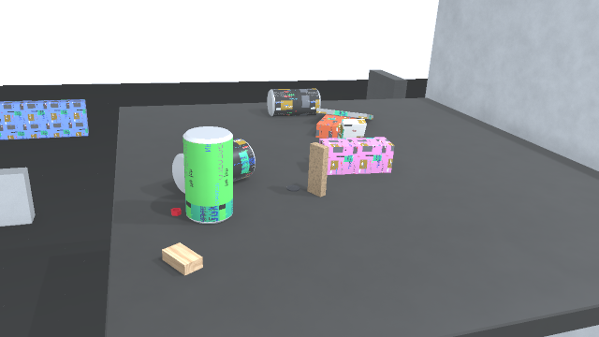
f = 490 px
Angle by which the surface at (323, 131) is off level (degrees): 90
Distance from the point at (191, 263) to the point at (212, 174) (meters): 0.13
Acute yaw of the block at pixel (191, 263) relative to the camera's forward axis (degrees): 48
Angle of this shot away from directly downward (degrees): 69
